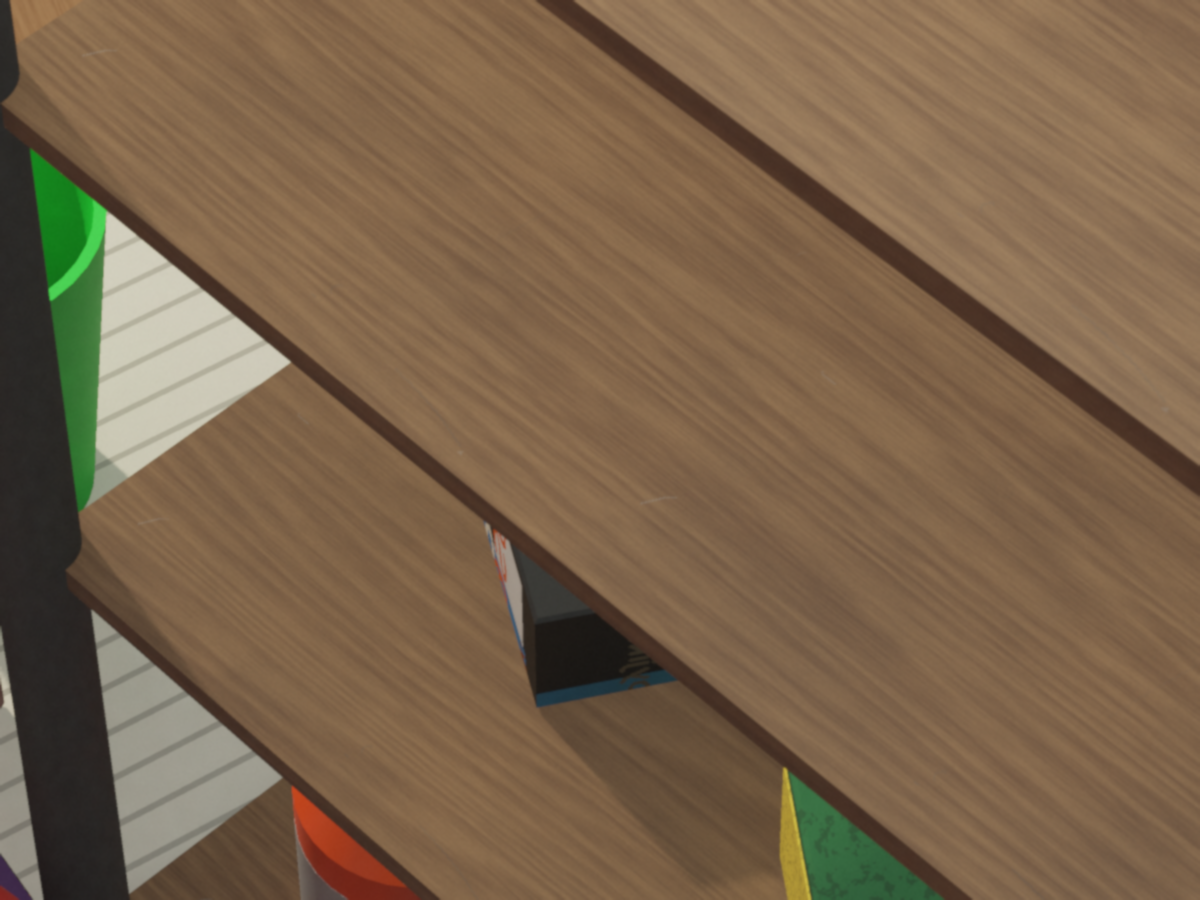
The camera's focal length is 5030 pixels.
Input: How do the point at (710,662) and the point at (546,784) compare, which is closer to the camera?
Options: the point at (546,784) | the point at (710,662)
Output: the point at (710,662)
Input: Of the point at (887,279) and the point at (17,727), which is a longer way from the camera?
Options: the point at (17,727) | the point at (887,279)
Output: the point at (17,727)
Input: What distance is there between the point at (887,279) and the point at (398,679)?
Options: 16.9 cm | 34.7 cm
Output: 16.9 cm
